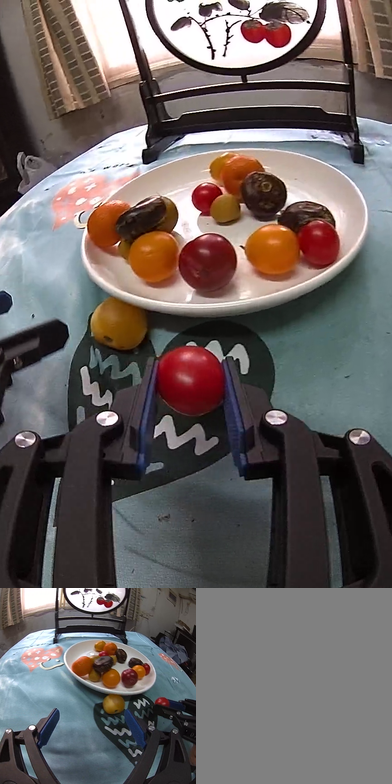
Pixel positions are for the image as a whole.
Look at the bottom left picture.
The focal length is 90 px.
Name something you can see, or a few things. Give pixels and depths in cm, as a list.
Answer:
- light blue printed tablecloth (16, 693): 14.9 cm

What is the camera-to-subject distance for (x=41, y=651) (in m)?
0.264

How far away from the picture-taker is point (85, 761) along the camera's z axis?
0.103 meters

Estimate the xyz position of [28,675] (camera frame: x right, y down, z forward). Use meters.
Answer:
(-0.177, -0.025, 0.189)

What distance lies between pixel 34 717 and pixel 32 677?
0.356 ft

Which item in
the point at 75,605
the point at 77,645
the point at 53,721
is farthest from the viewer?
the point at 75,605

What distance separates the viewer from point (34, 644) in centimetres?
31.1

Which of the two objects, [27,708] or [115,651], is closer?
[27,708]

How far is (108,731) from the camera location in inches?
5.64

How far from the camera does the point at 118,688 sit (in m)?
0.199

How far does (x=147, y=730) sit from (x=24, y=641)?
0.579 m

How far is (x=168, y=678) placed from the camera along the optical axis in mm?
258

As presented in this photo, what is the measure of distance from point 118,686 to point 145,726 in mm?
133

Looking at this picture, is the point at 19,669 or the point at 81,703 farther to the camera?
the point at 19,669

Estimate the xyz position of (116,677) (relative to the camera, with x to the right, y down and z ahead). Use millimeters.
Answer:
(37, -17, 180)

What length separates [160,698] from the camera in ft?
0.443

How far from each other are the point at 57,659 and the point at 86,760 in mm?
264

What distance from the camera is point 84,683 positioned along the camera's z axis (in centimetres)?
16.1
